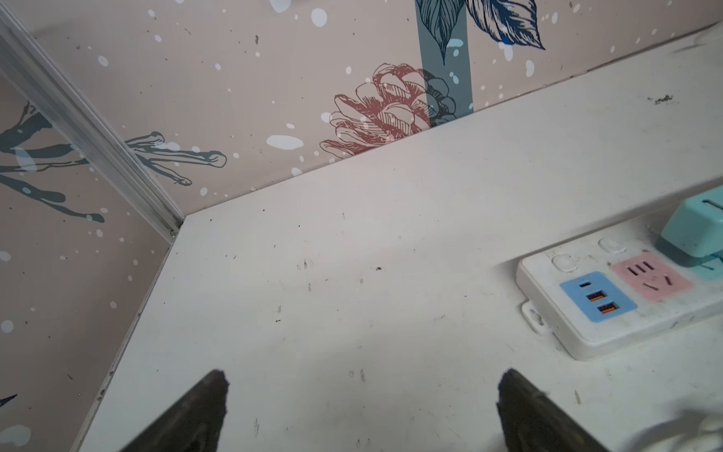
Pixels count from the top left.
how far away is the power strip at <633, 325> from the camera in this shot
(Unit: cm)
~19.0 centimetres

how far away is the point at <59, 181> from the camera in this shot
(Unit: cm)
~39.2 centimetres

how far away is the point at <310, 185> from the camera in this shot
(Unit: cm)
~48.3 centimetres

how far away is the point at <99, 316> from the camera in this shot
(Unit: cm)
~39.2 centimetres

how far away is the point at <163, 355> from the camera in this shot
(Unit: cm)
~31.6 centimetres

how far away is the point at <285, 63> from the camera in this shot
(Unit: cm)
~45.2 centimetres

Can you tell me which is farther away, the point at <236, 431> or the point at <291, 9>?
the point at <291, 9>

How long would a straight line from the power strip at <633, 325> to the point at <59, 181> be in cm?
~66.0 centimetres

